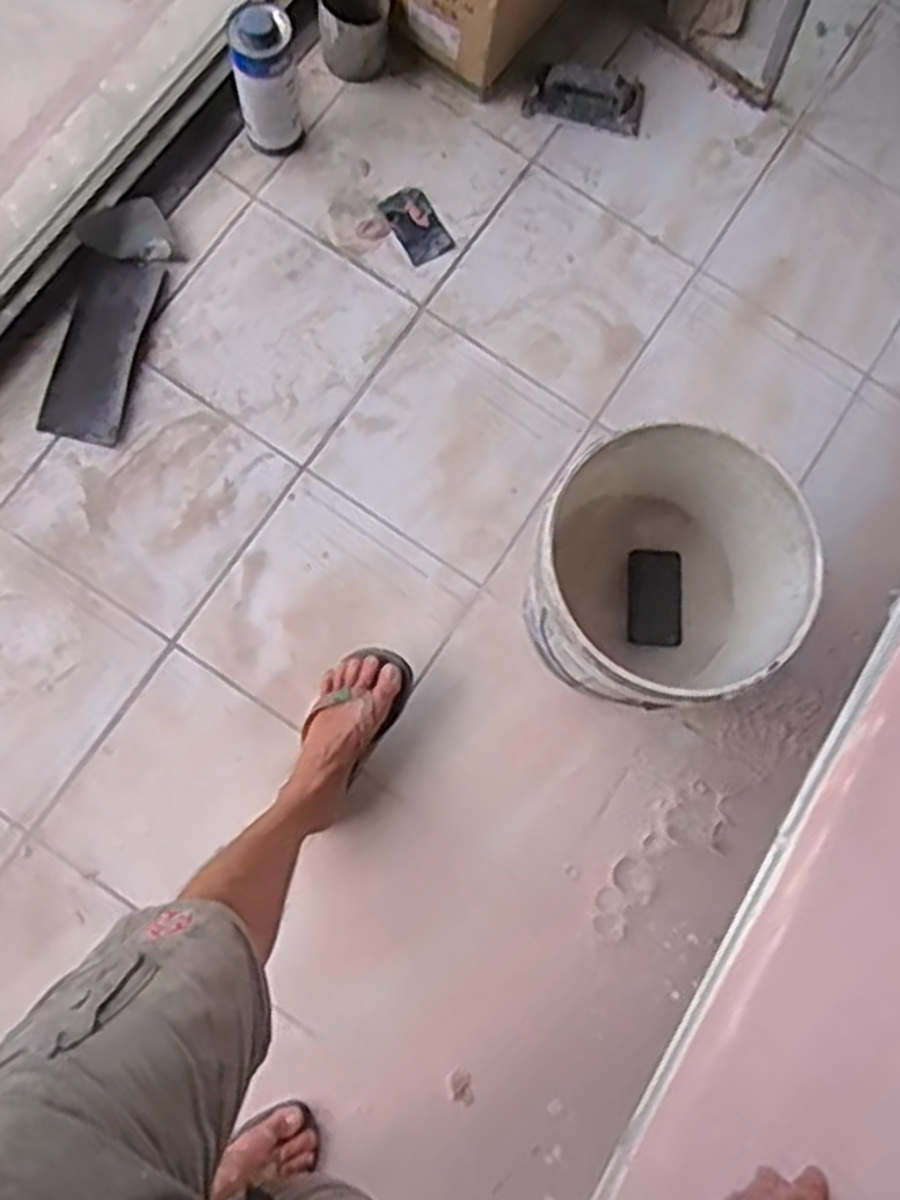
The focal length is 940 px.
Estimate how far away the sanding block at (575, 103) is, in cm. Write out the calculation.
Edges: (532, 86), (643, 107)
Actual span ≈ 17.2 cm
Span in the image = √((643 − 532)² + (107 − 86)²) = 113 px
Depth = focal length × actual span ÷ span in the image = 940 × 17.2 ÷ 113 = 143.1 cm
